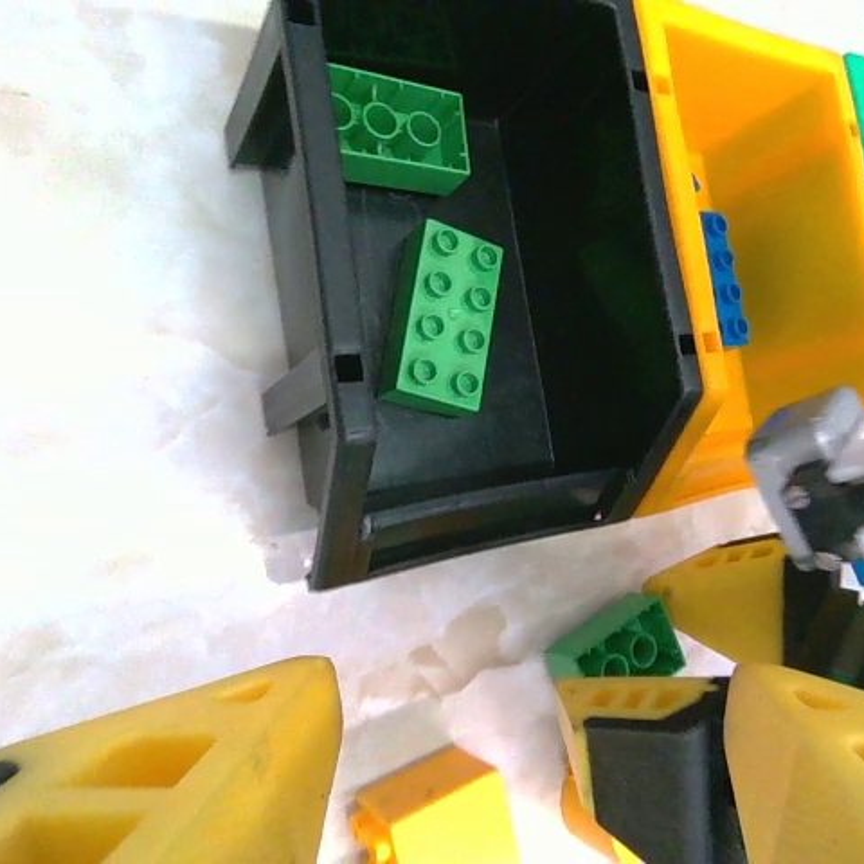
Would swinging the camera right bring the blue brick seen at (729, 306) closer to the middle of the image? Answer: yes
If you cut the photo vertically between the blue brick seen at (729, 306) and the green brick seen at (450, 269), would the green brick seen at (450, 269) be on the left-hand piece? Answer: yes
Would the right arm have the shorter reach to the black bin seen at (594, 373), if arms stood at the photo's left and right edges? Answer: yes
For someone behind the camera facing the same way, is the black bin seen at (594, 373) on their right-hand side? Answer: yes
